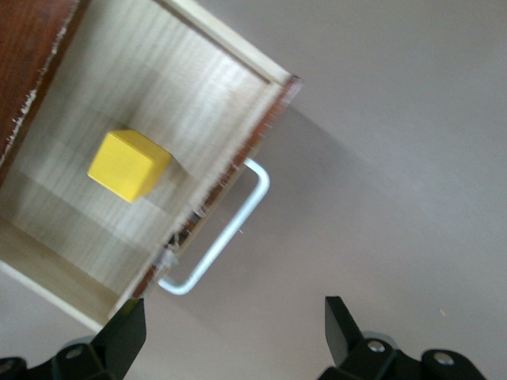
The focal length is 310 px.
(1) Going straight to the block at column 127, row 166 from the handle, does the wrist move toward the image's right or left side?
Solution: left
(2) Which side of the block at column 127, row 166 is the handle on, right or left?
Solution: right
